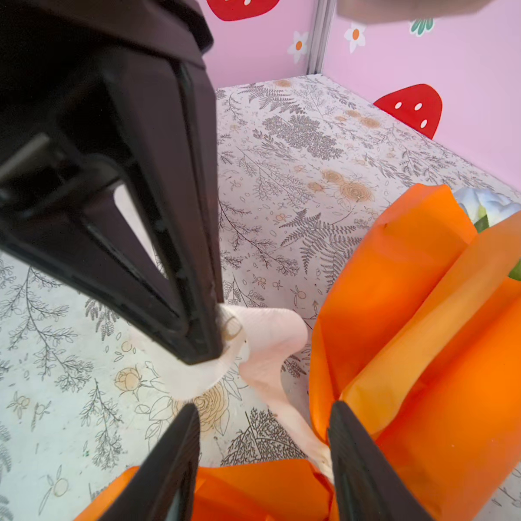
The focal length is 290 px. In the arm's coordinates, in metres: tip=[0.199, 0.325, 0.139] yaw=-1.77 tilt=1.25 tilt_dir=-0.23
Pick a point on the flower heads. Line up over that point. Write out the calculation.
Flower heads: pixel (484, 202)
Going straight down, the gripper lands at: (249, 460)
Error right in the image ≈ 0.218 m
Error up in the image ≈ 0.195 m
Image right, in the arm's axes = (cos(yaw), sin(yaw)) = (cos(-1.77), sin(-1.77)) = (-0.198, -0.980)
Image up, in the arm's axes = (-sin(yaw), cos(yaw)) = (0.980, -0.198)
Move = error right * image right + error up * image up = 0.218 * (-0.198, -0.980) + 0.195 * (0.980, -0.198) = (0.148, -0.252) m
Goal = tip + move = (0.199, 0.325) + (0.148, -0.252) = (0.347, 0.073) m
Distance to move = sqrt(0.148^2 + (-0.252)^2) = 0.292 m
Lined up before the move (within 0.02 m)? 0.292 >= 0.02, so no
